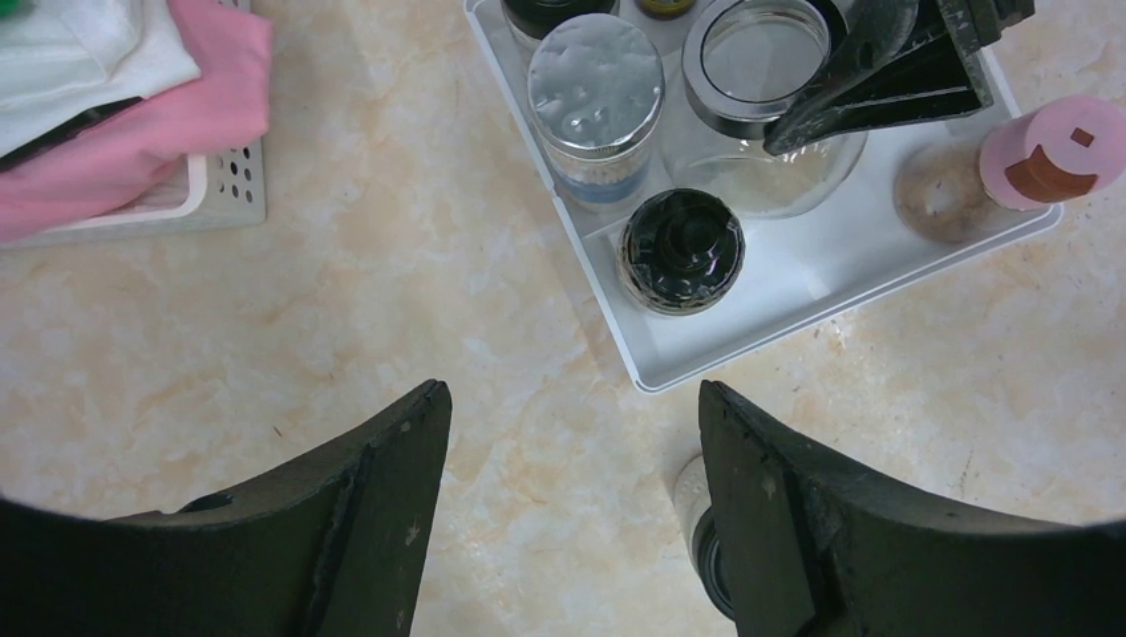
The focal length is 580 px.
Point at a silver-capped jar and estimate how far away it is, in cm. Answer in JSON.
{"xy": [596, 73], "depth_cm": 23.4}
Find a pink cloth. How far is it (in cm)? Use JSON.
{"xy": [205, 118], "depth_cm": 29.9}
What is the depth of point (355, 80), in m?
0.400
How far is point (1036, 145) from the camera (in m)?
0.262
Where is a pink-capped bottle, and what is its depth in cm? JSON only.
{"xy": [975, 182], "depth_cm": 30.0}
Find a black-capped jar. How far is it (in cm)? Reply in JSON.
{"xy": [681, 248], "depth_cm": 26.6}
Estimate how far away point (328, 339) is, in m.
0.402
